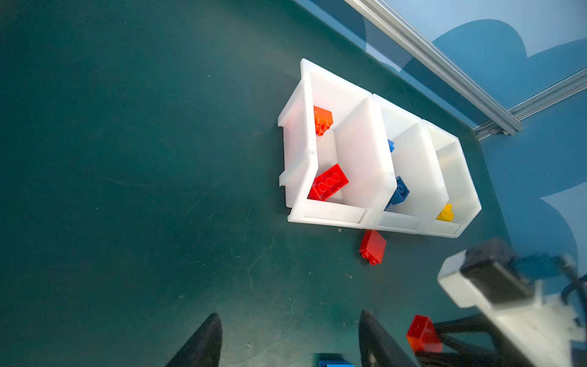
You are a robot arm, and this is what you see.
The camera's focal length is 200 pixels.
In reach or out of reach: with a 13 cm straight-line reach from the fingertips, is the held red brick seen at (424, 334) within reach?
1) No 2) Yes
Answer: 1
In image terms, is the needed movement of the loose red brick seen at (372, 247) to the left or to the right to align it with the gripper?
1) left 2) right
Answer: 1
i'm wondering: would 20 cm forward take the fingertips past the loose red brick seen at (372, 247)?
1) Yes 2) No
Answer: 1
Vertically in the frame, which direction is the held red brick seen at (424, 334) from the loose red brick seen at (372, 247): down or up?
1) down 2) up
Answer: 1
